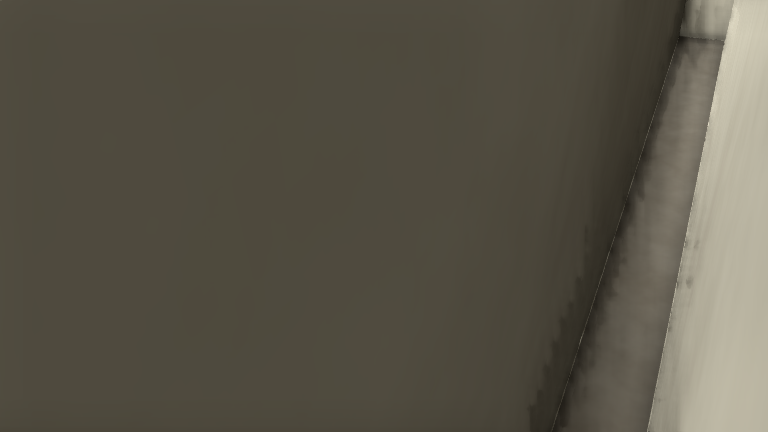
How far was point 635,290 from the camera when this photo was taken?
5.267 ft

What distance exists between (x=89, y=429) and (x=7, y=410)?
0.030 metres

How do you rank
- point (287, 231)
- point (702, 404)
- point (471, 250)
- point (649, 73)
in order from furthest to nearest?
point (649, 73)
point (471, 250)
point (702, 404)
point (287, 231)

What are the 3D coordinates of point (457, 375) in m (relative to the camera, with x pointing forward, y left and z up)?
(0.559, -0.057, -0.123)

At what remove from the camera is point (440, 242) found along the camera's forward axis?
446 mm

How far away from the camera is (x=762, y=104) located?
0.415 meters

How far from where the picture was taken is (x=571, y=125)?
81.9cm

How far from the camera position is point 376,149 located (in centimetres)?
32.6

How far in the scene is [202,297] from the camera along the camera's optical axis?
22.5 cm

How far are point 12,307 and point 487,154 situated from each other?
0.384 metres

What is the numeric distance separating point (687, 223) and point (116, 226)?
5.909 feet

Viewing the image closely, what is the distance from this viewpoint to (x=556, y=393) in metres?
1.272

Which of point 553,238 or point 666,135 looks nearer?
point 553,238

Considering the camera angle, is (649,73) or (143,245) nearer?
(143,245)

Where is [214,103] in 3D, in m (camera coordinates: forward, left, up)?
(0.211, 0.049, 0.033)

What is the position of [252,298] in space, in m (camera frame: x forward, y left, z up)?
(0.253, 0.046, -0.029)

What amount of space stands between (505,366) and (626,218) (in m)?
1.187

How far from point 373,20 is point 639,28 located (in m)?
1.135

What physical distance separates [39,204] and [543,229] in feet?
2.218

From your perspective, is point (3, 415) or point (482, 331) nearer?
point (3, 415)

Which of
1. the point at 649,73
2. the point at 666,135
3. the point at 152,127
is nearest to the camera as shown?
the point at 152,127

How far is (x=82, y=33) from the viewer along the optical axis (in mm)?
162

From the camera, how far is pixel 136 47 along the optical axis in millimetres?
178
